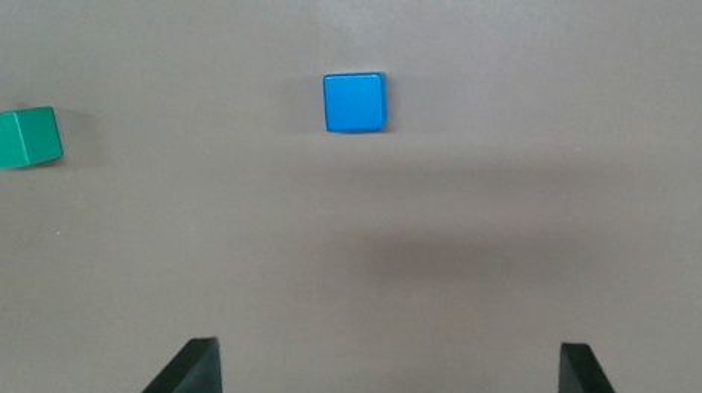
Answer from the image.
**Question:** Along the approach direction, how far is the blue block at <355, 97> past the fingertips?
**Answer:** The blue block at <355, 97> is 0.349 m ahead.

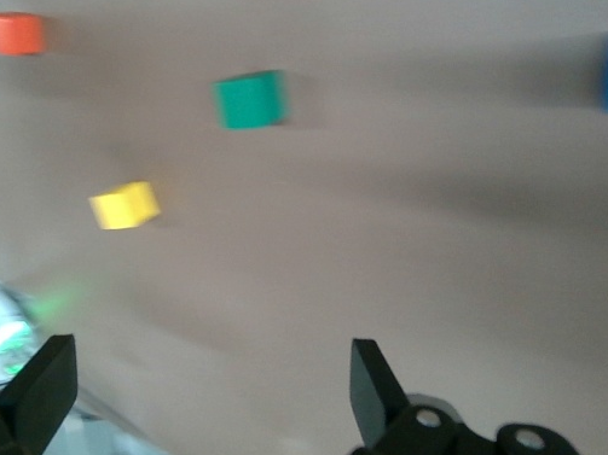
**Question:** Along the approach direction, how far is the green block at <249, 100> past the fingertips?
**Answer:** The green block at <249, 100> is 0.309 m ahead.

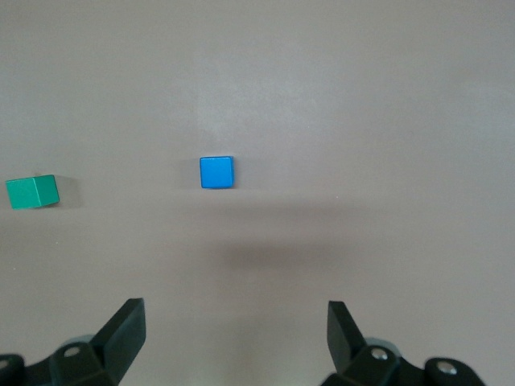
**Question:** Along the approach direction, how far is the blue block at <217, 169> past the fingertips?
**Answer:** The blue block at <217, 169> is 0.349 m ahead.

